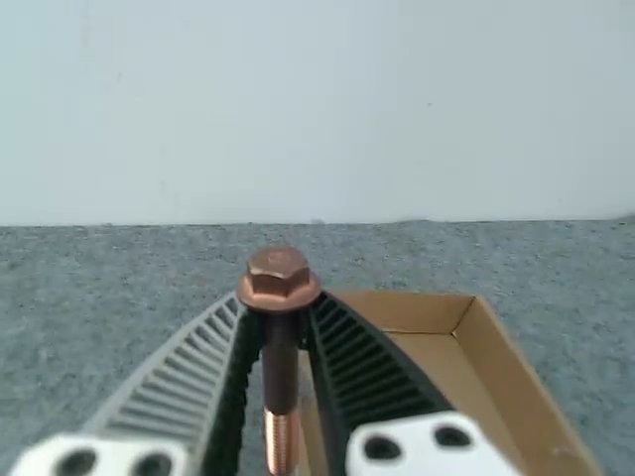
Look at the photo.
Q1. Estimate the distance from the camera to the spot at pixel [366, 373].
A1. 9.2cm

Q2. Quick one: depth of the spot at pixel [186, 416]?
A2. 8.2cm

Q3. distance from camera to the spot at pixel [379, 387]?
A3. 8.8cm

